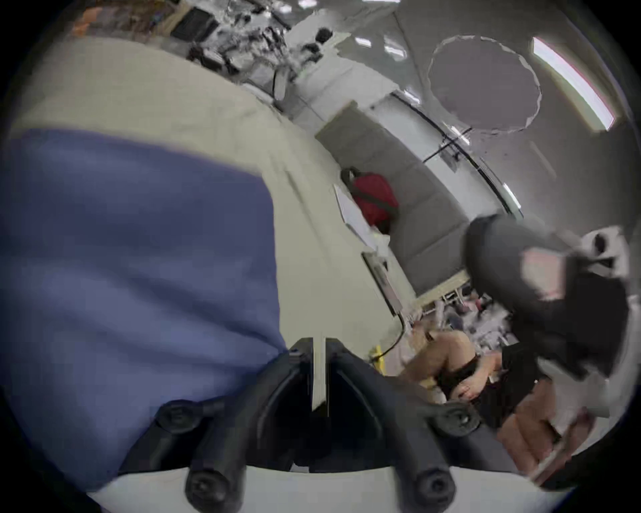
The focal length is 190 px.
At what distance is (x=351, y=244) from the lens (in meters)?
0.430

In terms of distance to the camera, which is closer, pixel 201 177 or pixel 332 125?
pixel 201 177

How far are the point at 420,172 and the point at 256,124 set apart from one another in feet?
2.175

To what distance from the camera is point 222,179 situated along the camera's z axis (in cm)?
19.9

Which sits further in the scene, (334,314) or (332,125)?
(332,125)

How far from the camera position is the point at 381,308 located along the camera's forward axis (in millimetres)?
367

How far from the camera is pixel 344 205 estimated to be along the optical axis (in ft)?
1.833

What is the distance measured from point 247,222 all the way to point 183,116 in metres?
0.219

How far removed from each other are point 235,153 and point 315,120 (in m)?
2.879

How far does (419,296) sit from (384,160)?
622 mm

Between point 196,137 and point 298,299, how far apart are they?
0.839 ft

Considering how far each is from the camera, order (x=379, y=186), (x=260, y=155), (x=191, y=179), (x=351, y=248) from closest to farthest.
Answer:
1. (x=191, y=179)
2. (x=260, y=155)
3. (x=351, y=248)
4. (x=379, y=186)

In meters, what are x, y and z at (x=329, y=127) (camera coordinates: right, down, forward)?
(0.049, -0.770, 0.957)

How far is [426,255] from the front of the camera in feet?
2.215

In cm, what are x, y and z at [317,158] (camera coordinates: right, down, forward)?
(-1.1, -39.3, 69.1)

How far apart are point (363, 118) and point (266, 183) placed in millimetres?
911

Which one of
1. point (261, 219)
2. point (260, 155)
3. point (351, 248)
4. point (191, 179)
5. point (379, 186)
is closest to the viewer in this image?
point (191, 179)

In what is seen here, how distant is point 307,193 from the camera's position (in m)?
0.384

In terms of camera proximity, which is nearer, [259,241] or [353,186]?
[259,241]

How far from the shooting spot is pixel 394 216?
0.715 metres

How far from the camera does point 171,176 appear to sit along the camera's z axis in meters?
0.138

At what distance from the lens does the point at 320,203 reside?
1.353 ft

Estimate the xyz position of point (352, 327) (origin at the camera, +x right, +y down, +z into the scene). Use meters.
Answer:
(0.045, 0.098, 0.252)
